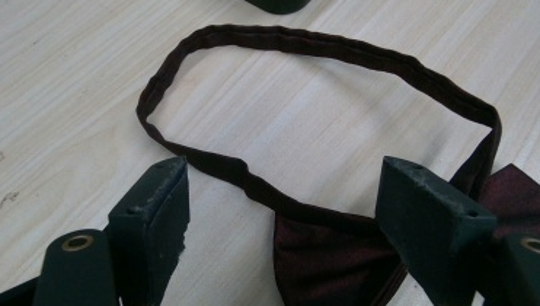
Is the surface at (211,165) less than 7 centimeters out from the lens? nope
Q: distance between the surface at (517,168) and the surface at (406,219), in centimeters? around 9.7 centimeters
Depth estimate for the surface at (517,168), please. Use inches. around 5.8 inches
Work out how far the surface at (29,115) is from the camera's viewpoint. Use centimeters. around 17.3 centimeters
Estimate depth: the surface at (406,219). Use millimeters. around 87 millimeters
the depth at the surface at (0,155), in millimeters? around 163 millimeters
